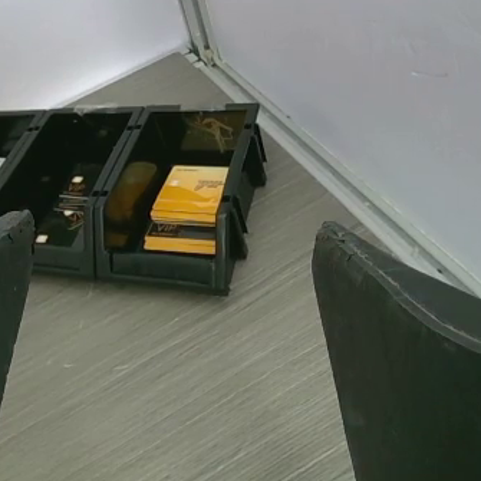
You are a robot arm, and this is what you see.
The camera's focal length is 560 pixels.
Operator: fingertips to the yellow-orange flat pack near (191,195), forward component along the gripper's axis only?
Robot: 24.9 centimeters
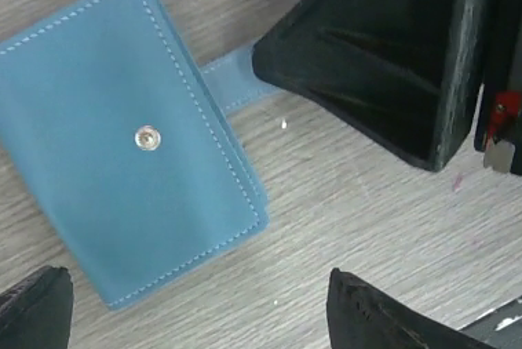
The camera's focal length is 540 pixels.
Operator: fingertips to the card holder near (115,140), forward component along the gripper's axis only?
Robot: 6.6 centimeters
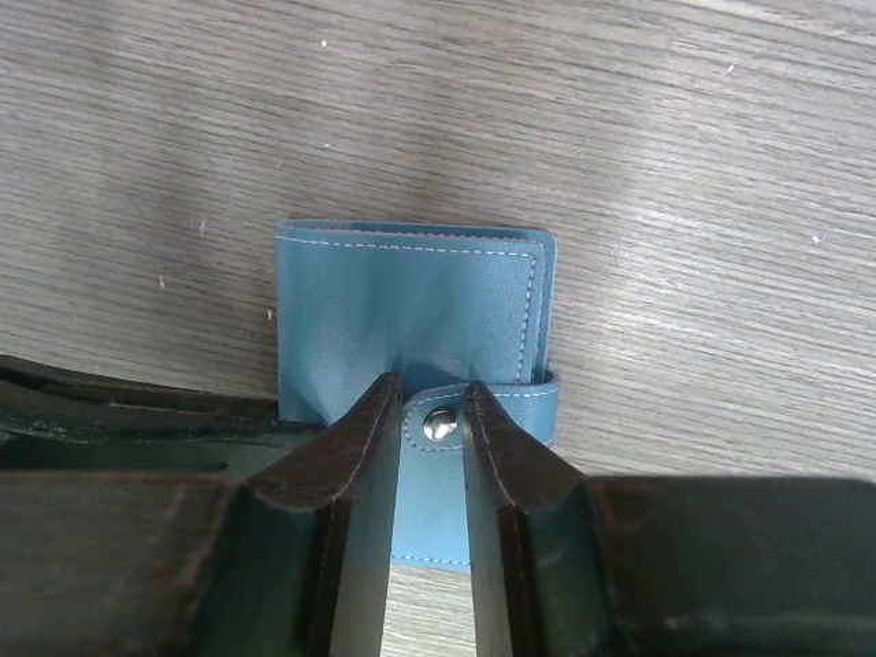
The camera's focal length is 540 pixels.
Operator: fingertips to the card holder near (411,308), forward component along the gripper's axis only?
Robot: 1.6 centimeters
